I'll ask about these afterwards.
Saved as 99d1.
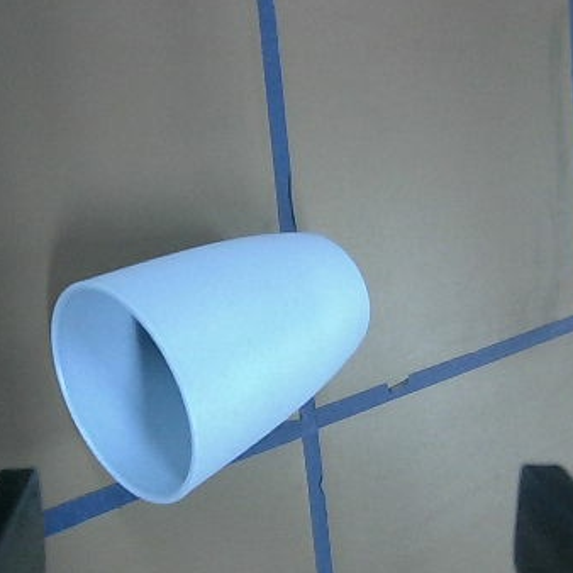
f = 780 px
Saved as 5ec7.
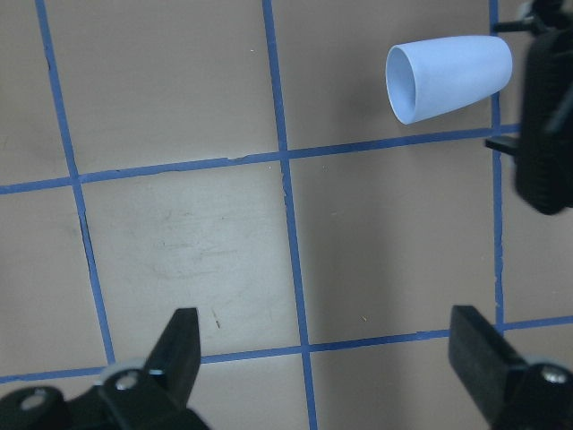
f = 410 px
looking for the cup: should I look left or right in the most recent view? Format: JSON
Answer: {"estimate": "right"}
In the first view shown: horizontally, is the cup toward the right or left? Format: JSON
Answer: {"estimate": "left"}
